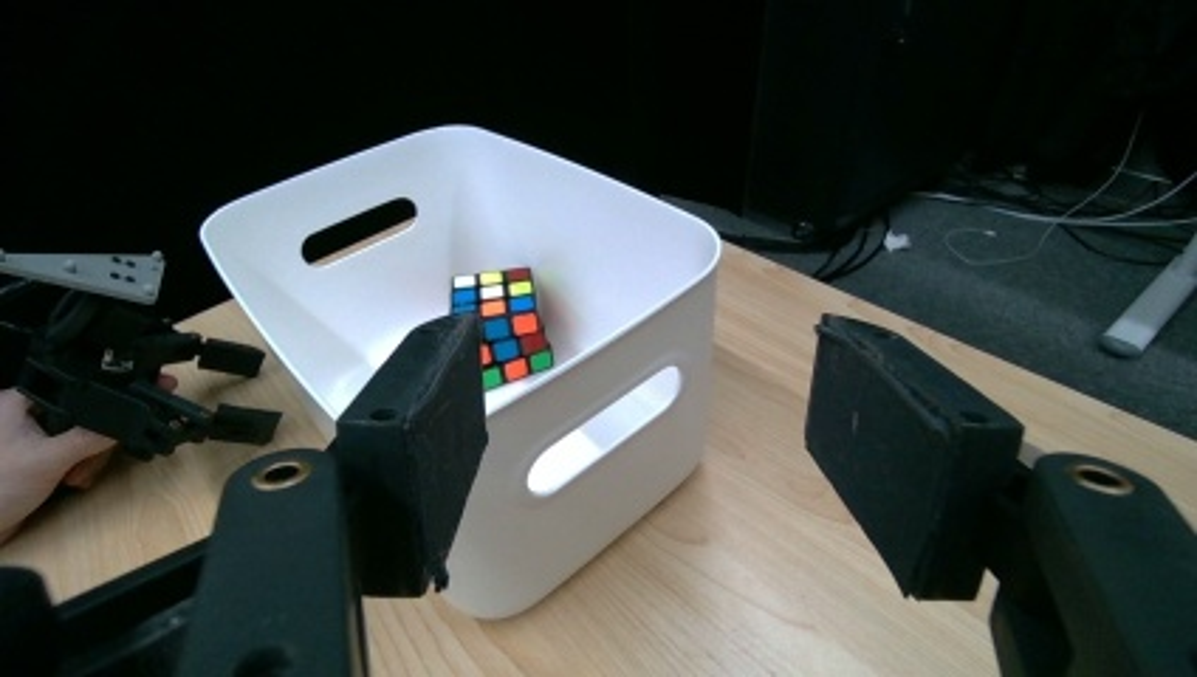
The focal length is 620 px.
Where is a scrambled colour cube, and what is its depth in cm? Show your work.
Pixel: (495, 291)
Edge pixels: (484, 271), (519, 375)
Size in the image = sqrt((519 - 484)**2 + (375 - 271)**2) = 110 px
Actual size ~ 7.5 cm
Distance from the camera = focal length * actual size / size in the image = 620 * 7.5 / 110 = 42.3 cm
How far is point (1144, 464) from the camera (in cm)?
33.1
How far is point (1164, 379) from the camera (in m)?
1.164
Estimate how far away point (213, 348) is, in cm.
44.5
